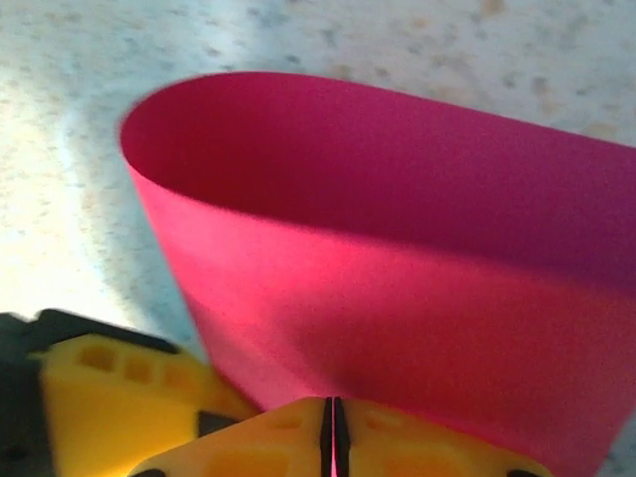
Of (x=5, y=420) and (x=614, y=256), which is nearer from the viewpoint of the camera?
(x=614, y=256)

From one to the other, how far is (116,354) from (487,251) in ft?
0.350

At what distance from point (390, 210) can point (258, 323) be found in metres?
0.043

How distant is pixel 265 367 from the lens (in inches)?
4.40

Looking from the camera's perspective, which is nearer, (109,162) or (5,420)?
(5,420)

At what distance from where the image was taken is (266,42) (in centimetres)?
10.1

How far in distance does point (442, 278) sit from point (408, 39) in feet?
0.131

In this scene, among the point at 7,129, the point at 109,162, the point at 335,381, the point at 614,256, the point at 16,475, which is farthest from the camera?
the point at 7,129

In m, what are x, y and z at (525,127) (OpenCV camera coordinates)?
(0.030, -0.016, 0.069)

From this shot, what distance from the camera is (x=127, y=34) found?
0.135 m

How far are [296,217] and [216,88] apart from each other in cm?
3.4

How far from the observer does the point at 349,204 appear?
0.261 feet

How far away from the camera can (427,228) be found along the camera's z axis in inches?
2.85

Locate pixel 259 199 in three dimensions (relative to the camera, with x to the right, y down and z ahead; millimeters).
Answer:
(-11, -7, 87)

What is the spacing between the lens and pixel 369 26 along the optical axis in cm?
8.4

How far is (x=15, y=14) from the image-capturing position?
0.185 metres

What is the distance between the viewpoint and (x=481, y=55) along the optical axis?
0.236 feet

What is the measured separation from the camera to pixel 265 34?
10.0 cm

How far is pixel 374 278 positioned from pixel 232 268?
3.2cm

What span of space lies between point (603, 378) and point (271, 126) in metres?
0.068

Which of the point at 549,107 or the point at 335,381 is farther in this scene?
the point at 335,381

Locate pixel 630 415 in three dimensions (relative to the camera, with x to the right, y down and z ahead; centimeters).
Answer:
(4.6, 2.6, 6.9)

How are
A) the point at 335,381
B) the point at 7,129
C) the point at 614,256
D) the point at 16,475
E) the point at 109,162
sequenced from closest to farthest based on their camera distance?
the point at 614,256
the point at 335,381
the point at 16,475
the point at 109,162
the point at 7,129
